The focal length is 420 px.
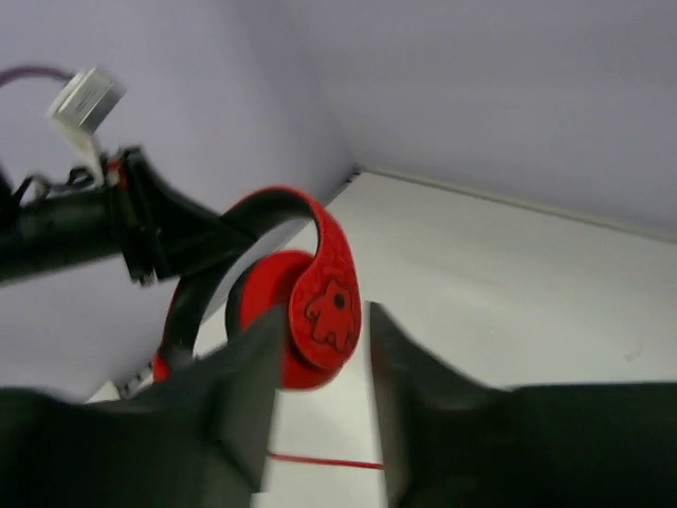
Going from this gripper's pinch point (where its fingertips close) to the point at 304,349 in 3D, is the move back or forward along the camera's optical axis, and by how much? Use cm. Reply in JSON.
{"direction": "forward", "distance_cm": 7.7}

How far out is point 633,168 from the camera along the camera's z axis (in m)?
0.55

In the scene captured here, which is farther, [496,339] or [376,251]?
[376,251]

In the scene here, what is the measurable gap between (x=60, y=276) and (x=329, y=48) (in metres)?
0.66

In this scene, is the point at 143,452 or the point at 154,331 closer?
the point at 143,452

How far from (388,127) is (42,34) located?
598 millimetres

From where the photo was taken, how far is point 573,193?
2.102 ft

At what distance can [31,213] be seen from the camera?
0.899 feet

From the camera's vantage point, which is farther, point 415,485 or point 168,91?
point 168,91

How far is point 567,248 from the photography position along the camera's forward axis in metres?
0.62

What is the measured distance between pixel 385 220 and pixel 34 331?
2.218ft

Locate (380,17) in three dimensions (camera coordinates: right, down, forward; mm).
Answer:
(65, -391, 677)

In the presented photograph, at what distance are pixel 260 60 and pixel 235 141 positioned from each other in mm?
164

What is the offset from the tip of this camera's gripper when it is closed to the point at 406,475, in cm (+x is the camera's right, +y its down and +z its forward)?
(1.6, 1.7, -8.1)

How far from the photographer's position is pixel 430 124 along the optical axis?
2.518 feet

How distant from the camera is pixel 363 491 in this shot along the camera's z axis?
1.622 feet

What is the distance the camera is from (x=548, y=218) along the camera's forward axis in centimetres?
67.3

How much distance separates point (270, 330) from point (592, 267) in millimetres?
593

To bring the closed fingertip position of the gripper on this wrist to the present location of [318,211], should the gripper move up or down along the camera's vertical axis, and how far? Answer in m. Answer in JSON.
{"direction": "up", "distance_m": 0.049}

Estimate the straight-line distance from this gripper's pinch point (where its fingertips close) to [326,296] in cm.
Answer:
9.0

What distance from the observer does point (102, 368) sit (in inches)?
32.87

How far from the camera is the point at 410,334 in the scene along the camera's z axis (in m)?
0.62

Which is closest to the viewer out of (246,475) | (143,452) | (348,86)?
(143,452)

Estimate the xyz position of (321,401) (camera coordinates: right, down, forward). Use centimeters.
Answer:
(-2.8, 20.9, 60.3)

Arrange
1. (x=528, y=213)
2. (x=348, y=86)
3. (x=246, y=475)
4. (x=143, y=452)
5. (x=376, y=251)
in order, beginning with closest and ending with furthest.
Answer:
(x=143, y=452), (x=246, y=475), (x=528, y=213), (x=376, y=251), (x=348, y=86)

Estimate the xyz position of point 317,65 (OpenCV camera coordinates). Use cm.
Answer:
(-4.9, -41.1, 89.1)

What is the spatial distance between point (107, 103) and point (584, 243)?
0.62 metres
